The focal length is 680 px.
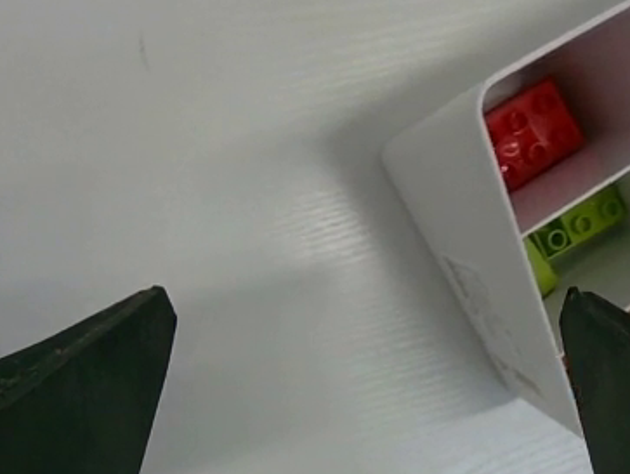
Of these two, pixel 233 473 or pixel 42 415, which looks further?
pixel 233 473

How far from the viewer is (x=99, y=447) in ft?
0.390

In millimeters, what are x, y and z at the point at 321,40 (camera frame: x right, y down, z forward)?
(4, -90, 312)

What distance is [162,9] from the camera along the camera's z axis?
0.992ft

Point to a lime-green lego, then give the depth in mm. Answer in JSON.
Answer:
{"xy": [577, 230], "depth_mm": 304}

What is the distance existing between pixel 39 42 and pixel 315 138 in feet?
0.399

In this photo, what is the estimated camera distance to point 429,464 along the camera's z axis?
320 mm

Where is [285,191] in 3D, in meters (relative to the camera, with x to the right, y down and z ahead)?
(-0.013, -0.021, 0.310)

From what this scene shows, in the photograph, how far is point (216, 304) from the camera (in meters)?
0.307

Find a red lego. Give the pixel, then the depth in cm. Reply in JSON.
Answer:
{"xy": [535, 134], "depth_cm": 28.2}

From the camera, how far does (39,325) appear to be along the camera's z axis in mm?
297

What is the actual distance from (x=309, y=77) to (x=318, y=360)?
129mm

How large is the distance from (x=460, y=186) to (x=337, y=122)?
0.323 ft

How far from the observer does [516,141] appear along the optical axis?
0.280 m

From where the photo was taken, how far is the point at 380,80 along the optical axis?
316 mm

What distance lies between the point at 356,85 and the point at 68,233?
0.141 meters

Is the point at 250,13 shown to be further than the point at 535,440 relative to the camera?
No

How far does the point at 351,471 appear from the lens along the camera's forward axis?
31.5 cm
